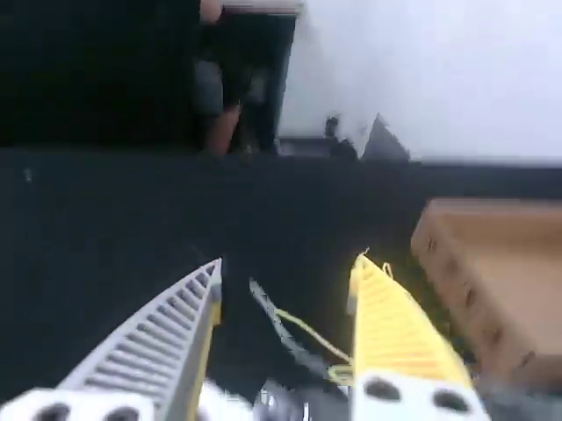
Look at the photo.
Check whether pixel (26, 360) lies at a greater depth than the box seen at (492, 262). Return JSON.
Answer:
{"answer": false}
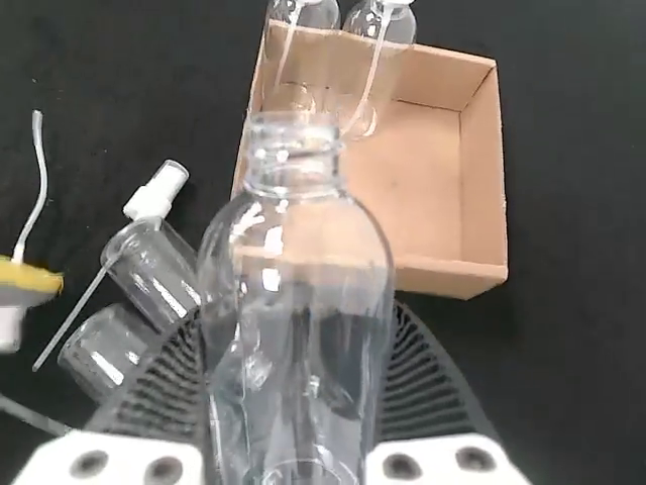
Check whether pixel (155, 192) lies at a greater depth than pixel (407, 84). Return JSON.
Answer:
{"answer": false}
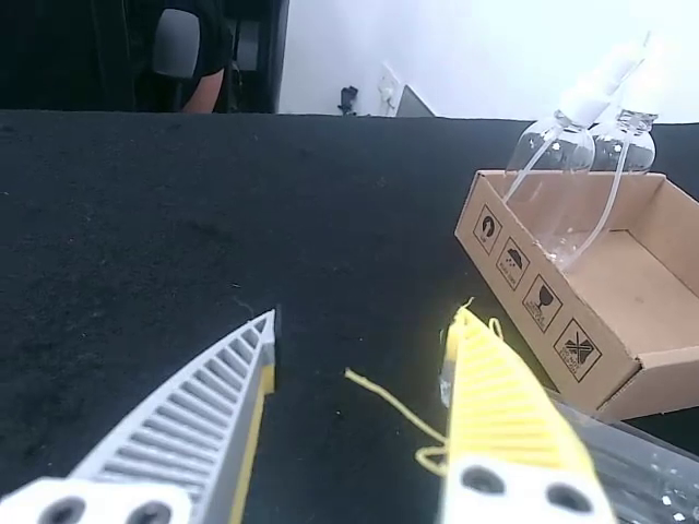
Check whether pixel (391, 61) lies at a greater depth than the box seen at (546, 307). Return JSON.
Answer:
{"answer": true}
